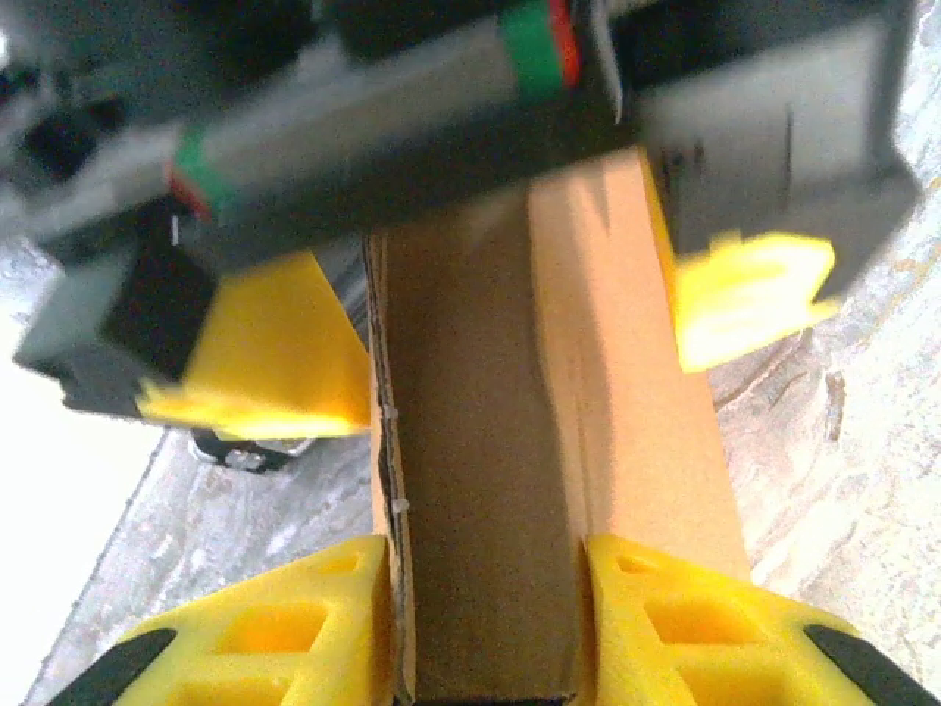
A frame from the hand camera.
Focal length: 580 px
left-right and up-down from the gripper axis to the paper box @ 544,441 - 0.9 centimeters right, 1.9 centimeters up.
